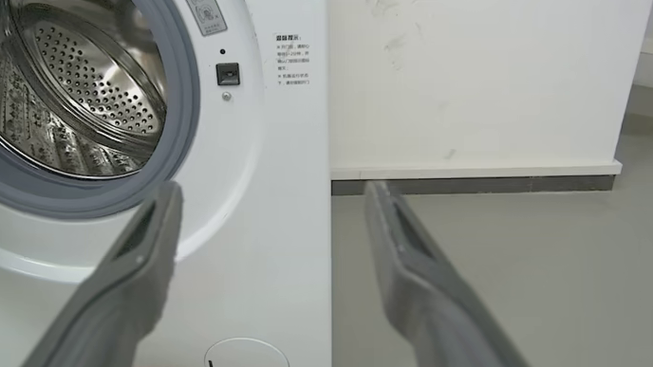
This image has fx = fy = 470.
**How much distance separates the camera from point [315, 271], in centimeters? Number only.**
54.5

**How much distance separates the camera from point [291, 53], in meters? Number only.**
0.421

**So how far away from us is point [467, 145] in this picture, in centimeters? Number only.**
112.9

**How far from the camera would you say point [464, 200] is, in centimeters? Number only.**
116.4

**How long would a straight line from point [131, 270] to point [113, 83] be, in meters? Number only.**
0.846

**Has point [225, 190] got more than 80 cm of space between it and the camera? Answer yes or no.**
No

